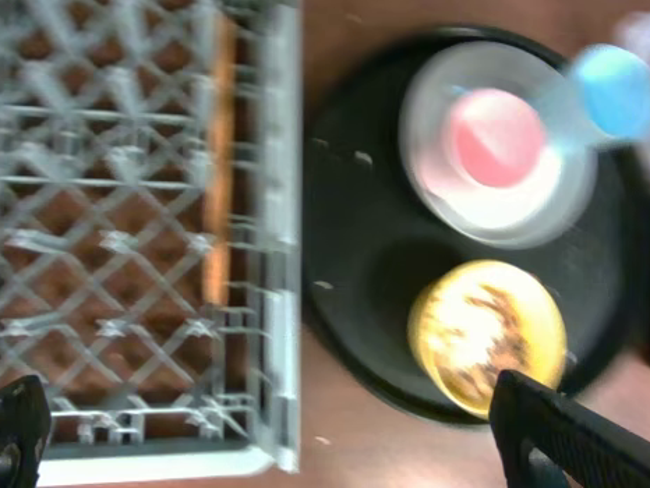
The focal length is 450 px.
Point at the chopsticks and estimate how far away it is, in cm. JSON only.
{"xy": [221, 168], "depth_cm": 35.7}
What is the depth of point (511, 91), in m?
0.43
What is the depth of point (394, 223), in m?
0.40
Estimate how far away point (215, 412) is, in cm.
35.0
